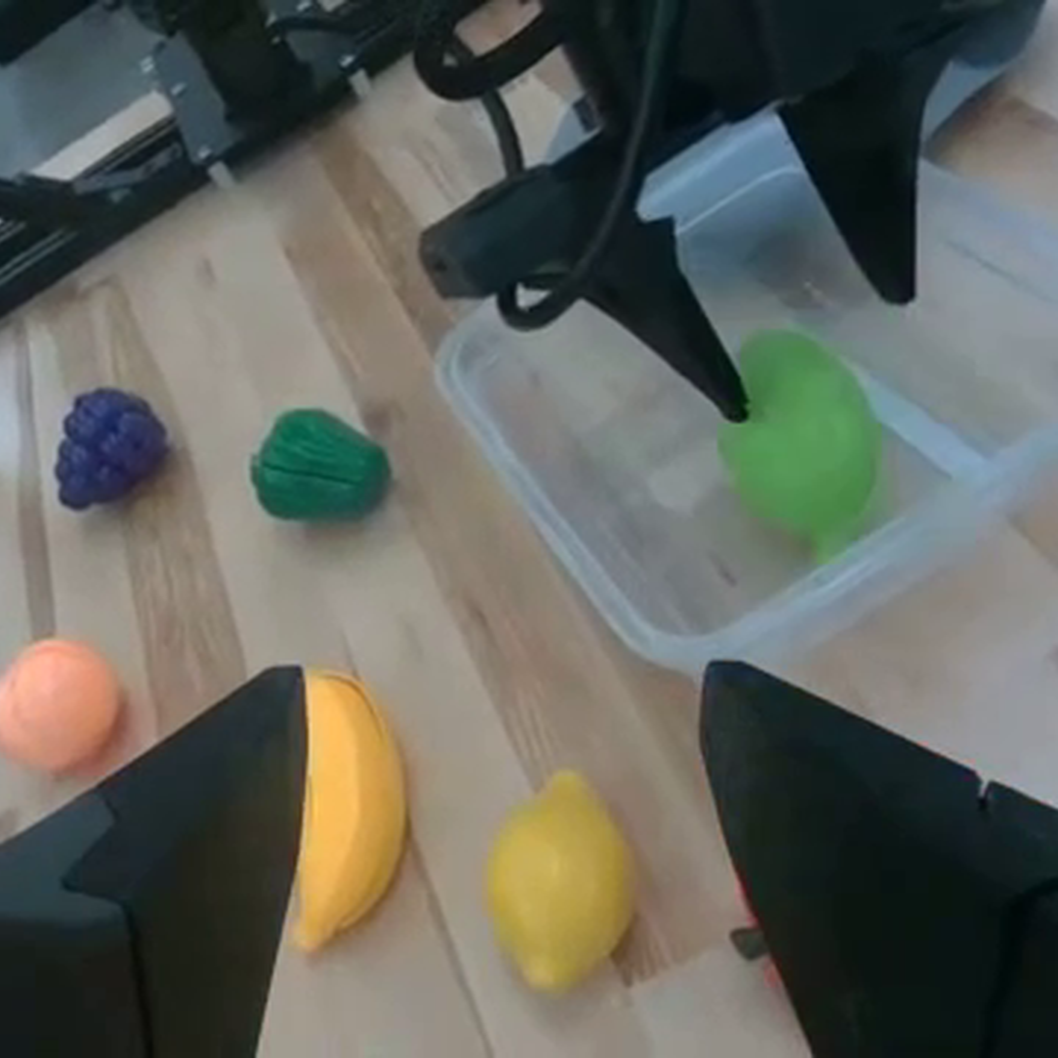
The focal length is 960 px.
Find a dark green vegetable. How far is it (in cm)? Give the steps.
Pixel: (318, 465)
Edge pixels: (251, 465), (389, 465)
Apparent span = 389 - 251 = 138 px
Physical span ~ 5.8 cm
Distance = focal length * physical span / apparent span = 960 * 5.8 / 138 = 40.3 cm
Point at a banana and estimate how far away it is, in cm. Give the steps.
Pixel: (348, 809)
Edge pixels: (347, 928), (359, 679)
Apparent span = sqrt((359 - 347)**2 + (928 - 679)**2) = 249 px
Physical span ~ 8.5 cm
Distance = focal length * physical span / apparent span = 960 * 8.5 / 249 = 32.8 cm
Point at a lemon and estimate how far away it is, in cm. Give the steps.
Pixel: (559, 877)
Edge pixels: (509, 815), (610, 959)
Apparent span = sqrt((610 - 509)**2 + (959 - 815)**2) = 176 px
Physical span ~ 4.8 cm
Distance = focal length * physical span / apparent span = 960 * 4.8 / 176 = 26.2 cm
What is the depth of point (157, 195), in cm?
63.0
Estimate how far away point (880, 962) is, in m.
0.071
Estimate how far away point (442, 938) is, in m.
0.307
